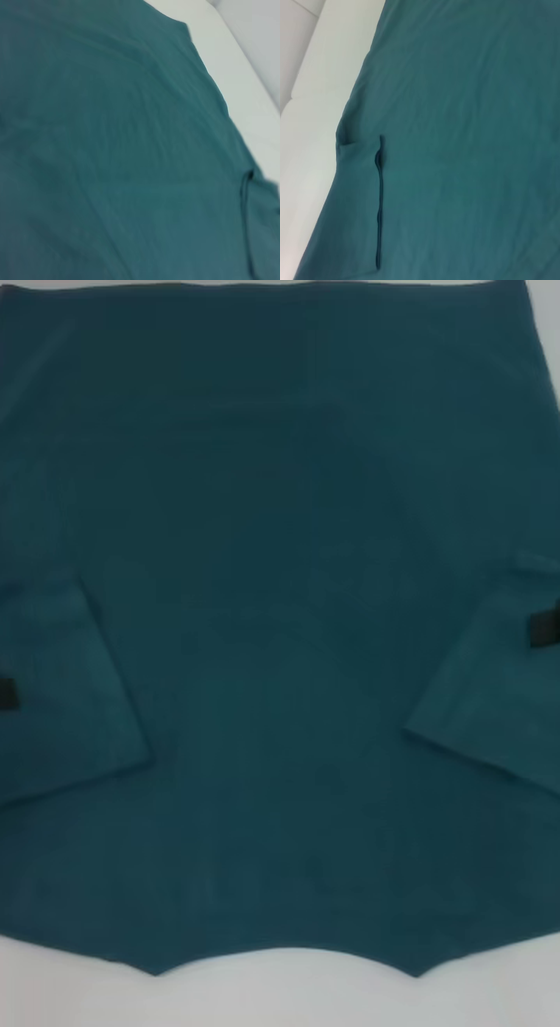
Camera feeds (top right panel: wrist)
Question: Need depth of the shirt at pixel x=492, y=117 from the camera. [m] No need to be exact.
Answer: 0.38 m.

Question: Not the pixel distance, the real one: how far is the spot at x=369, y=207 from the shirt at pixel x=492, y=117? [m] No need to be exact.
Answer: 0.20 m.

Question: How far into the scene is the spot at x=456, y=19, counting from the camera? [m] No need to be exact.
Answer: 0.50 m.

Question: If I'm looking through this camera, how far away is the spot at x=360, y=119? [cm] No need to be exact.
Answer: 56 cm.

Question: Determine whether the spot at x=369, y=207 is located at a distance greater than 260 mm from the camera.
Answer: Yes.

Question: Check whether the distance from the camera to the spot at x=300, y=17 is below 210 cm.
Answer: Yes.

